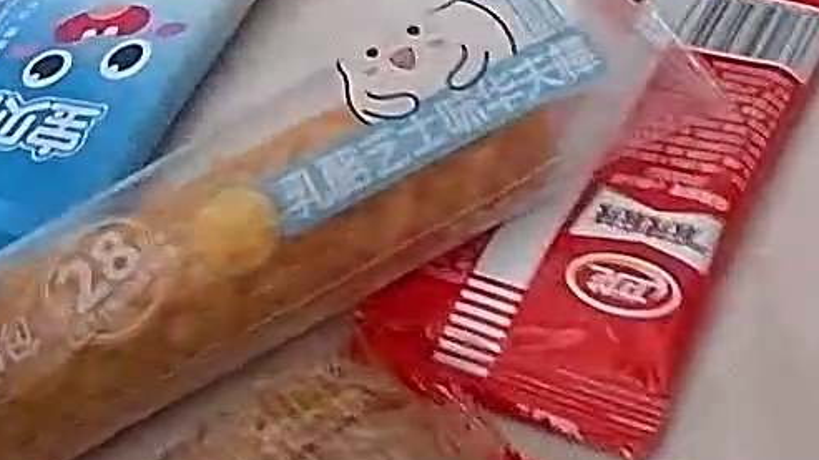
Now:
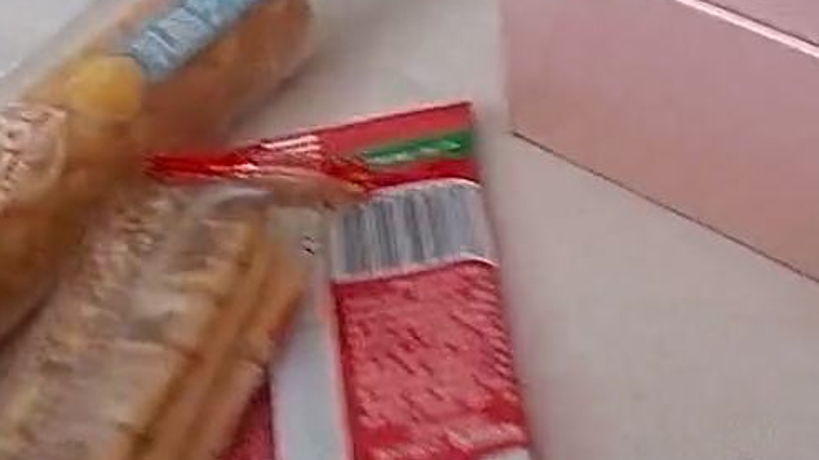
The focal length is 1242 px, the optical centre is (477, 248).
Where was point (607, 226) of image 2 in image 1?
out of view
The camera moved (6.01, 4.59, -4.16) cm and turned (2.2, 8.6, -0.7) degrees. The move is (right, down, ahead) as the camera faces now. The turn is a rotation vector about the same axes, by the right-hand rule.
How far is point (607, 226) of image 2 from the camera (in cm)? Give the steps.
Same point in image 1: out of view, so can't triangulate
Depth by eye: about 24.1 cm
